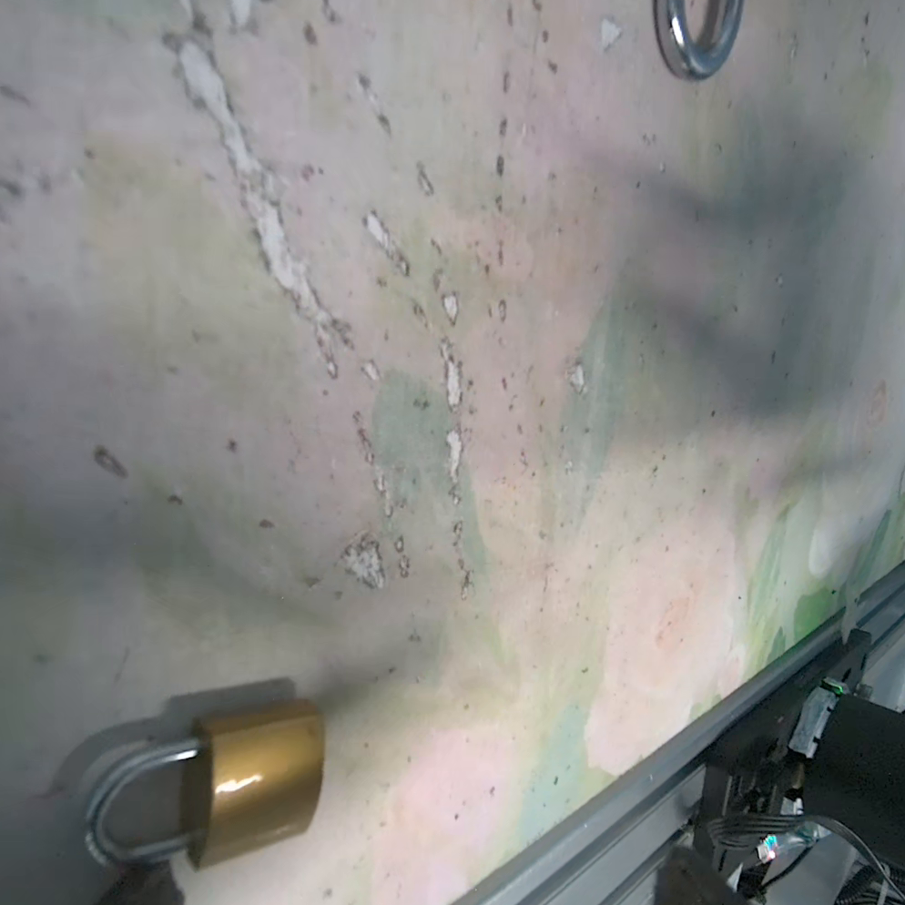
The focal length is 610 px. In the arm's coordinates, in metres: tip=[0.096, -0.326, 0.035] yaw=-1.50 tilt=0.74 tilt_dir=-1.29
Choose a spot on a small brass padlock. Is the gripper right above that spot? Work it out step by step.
Small brass padlock: at (259, 778)
Going straight down, the gripper lands at: (330, 806)
Error right in the image: about -0.012 m
Error up in the image: about 0.012 m
Image right, in the arm's axes = (cos(yaw), sin(yaw)) = (cos(-1.50), sin(-1.50)) = (0.071, -0.997)
Image up, in the arm's axes = (-sin(yaw), cos(yaw)) = (0.997, 0.071)
Move = error right * image right + error up * image up = -0.012 * (0.071, -0.997) + 0.012 * (0.997, 0.071) = (0.011, 0.013) m
Goal = tip + move = (0.096, -0.326) + (0.011, 0.013) = (0.107, -0.313) m
Length of the move = sqrt(0.011^2 + 0.013^2) = 0.017 m
Lined up (within 0.02 m)? 0.017 < 0.02, so yes
